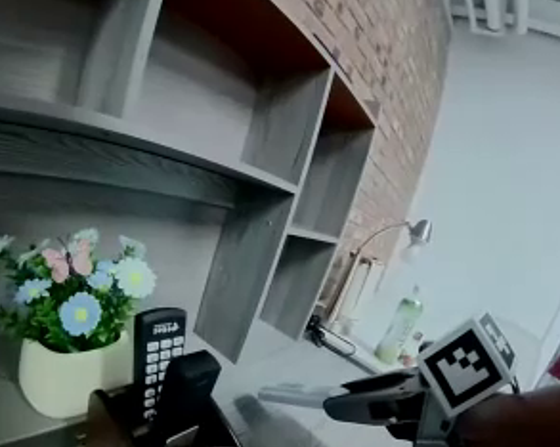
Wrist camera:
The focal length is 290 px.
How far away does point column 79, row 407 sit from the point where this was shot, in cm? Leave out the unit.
19.7
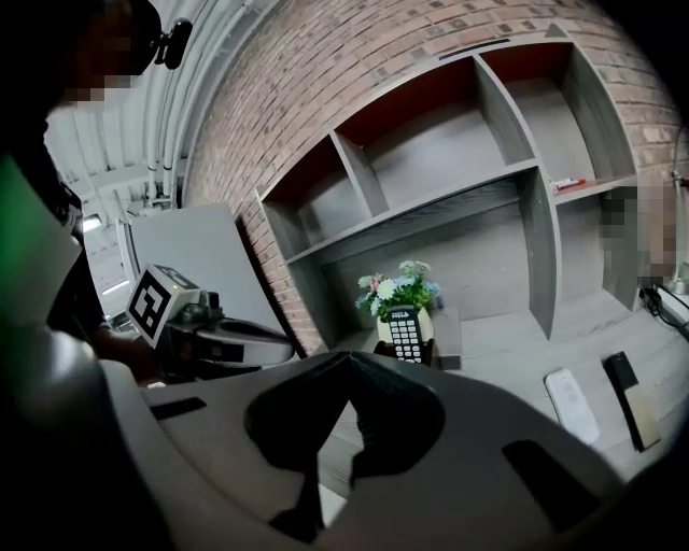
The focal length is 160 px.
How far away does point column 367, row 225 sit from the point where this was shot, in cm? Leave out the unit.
31.0
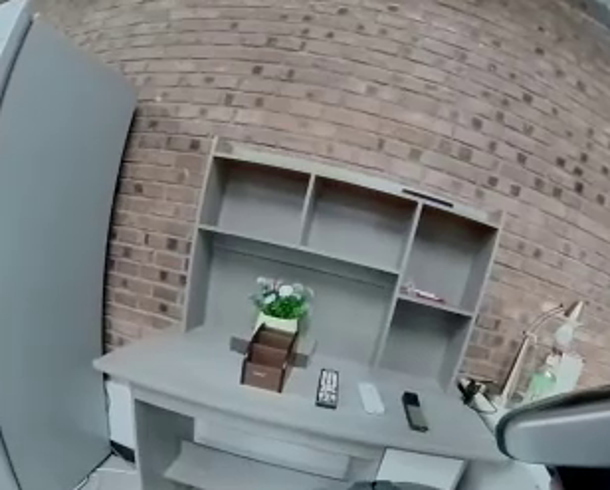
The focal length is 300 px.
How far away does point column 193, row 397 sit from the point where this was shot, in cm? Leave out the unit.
58.9
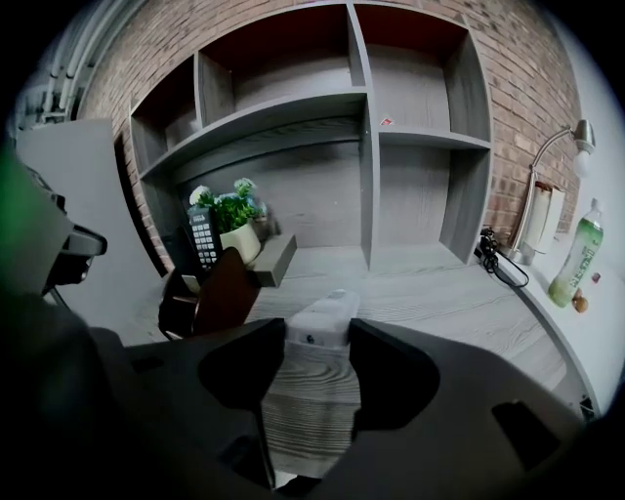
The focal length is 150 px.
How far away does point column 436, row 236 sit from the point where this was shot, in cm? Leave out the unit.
37.9
